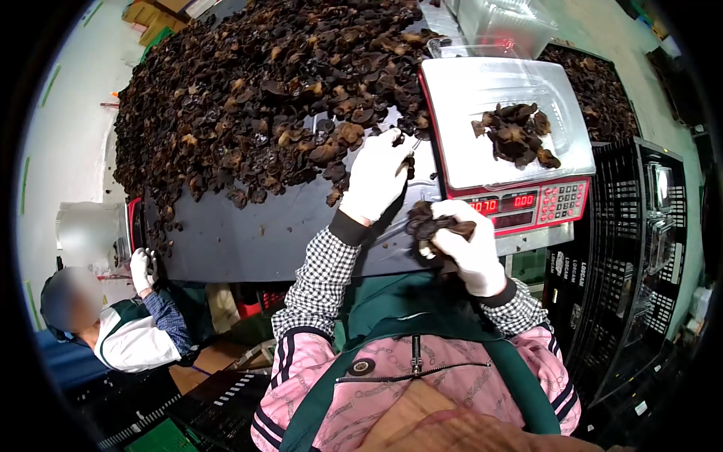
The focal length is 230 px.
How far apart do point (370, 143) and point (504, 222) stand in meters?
0.258

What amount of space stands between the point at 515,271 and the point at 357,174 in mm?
1219

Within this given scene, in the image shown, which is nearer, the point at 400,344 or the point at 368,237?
the point at 400,344

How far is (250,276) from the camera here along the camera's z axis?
0.497 m

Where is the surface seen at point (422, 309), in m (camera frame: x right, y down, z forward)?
(0.101, 0.162, 0.401)

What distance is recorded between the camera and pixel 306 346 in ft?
0.939

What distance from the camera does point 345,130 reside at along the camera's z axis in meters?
0.402

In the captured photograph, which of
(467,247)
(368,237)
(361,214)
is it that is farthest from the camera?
(368,237)

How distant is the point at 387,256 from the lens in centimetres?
43.3

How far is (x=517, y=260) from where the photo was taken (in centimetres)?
111.8

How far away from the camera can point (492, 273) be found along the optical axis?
0.802 ft

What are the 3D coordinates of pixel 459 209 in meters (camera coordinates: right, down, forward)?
(0.103, -0.014, 0.247)

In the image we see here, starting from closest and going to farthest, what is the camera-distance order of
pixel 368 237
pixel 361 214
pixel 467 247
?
pixel 467 247 → pixel 361 214 → pixel 368 237

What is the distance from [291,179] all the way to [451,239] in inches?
12.90

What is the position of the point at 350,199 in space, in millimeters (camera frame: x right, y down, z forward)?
(-27, -33, 341)

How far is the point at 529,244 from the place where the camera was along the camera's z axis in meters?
0.375

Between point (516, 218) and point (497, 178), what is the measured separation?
10.0 centimetres

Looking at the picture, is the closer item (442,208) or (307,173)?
(442,208)

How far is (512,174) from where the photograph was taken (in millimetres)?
286

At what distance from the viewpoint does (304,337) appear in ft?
0.984

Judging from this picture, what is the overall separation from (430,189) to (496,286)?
21.9 centimetres

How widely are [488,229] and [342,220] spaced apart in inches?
7.92
